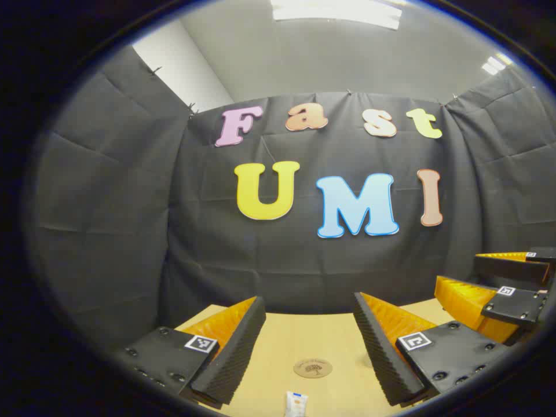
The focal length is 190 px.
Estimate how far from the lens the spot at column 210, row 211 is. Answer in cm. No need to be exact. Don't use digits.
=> one hundred three centimetres
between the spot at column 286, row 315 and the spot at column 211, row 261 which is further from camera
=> the spot at column 211, row 261
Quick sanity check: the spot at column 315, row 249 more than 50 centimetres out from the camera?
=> yes
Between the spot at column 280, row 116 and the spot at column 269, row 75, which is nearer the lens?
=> the spot at column 280, row 116
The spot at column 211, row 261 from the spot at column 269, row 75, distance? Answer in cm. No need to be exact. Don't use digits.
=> two hundred sixty-two centimetres
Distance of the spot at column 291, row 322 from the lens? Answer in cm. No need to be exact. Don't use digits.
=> sixty-five centimetres
